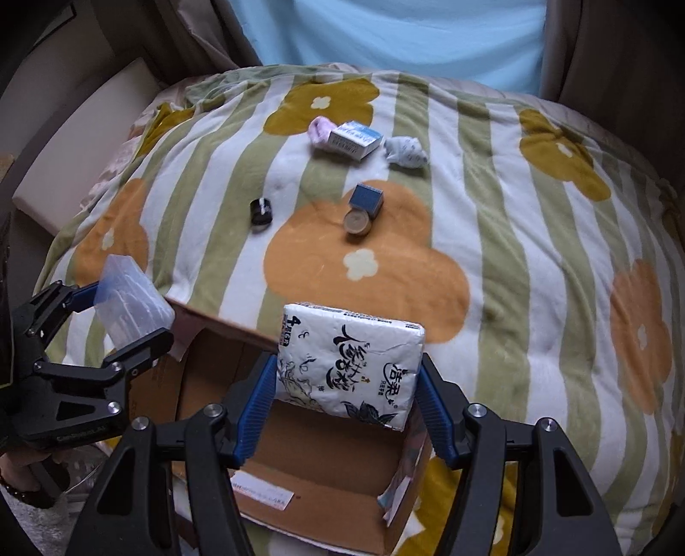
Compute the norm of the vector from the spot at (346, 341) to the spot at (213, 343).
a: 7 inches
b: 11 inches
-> b: 11 inches
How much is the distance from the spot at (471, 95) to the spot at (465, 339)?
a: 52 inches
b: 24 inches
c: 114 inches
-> b: 24 inches
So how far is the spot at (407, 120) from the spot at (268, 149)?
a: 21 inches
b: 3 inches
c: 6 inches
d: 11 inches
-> d: 11 inches
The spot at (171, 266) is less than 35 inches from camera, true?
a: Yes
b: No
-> a: Yes
